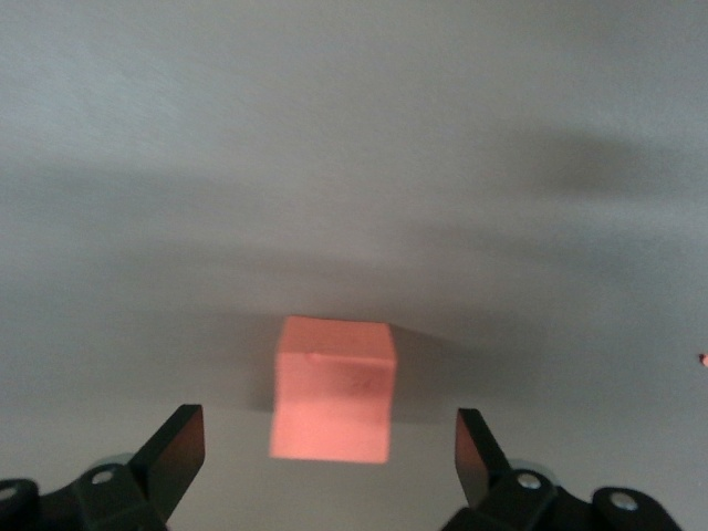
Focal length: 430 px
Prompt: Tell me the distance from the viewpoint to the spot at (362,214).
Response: approximately 25.4 cm

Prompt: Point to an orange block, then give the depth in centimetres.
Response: (333,389), 22.2 cm

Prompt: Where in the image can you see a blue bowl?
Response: no blue bowl in this image

